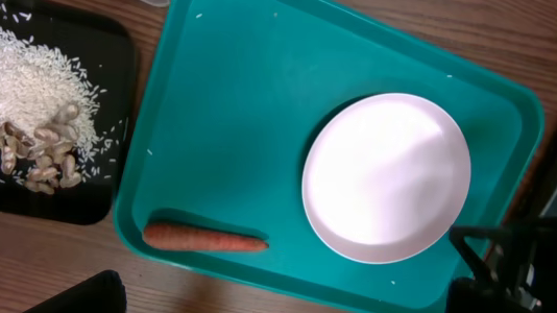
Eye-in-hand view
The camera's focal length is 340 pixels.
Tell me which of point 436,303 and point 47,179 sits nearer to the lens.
point 47,179

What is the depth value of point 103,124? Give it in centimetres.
33.4 cm

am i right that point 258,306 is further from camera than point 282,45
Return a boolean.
true

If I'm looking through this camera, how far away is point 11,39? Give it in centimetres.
31.1 cm

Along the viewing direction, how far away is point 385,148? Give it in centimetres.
36.4 cm

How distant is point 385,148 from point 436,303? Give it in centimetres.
21.7 cm

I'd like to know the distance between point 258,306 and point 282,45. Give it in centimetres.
29.3 cm

